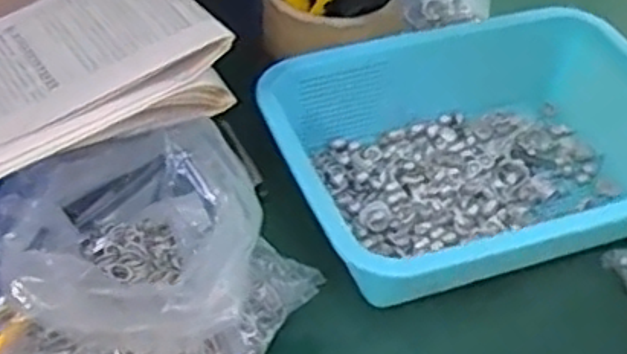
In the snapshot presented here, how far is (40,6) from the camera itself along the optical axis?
57.5cm

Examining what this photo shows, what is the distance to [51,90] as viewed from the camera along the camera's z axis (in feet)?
1.62

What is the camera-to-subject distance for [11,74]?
51.2cm

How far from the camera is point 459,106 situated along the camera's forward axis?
2.175 ft

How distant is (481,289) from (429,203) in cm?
6.9

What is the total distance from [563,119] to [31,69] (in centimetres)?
38.6

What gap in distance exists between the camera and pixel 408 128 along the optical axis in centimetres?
64.4

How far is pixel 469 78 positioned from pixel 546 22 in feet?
0.22

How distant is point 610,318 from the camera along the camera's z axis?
1.786ft

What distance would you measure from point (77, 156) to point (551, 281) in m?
0.31

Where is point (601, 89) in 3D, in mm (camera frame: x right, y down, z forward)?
(211, -64, 640)

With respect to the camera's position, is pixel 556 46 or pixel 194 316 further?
pixel 556 46

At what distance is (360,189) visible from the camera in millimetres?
603

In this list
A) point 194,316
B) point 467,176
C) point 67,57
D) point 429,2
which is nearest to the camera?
point 194,316

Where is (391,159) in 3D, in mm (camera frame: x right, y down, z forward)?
(55, -12, 622)

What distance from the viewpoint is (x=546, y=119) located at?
0.67m

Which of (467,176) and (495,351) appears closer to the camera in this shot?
(495,351)

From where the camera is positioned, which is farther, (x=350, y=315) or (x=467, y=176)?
(x=467, y=176)

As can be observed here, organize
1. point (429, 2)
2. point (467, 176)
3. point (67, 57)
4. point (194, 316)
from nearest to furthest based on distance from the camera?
point (194, 316) → point (67, 57) → point (467, 176) → point (429, 2)

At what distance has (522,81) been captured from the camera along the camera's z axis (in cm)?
66.5

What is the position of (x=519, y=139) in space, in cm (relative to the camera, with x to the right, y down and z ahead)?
(15.3, -2.8, 64.9)

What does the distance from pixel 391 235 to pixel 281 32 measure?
0.563ft

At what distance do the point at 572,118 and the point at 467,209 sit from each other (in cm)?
13.2
